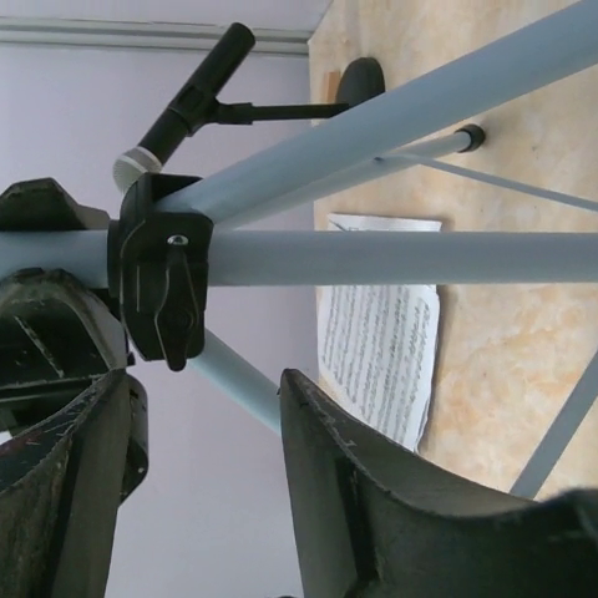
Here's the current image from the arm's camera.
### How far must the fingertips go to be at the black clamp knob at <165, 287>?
1.3 inches.

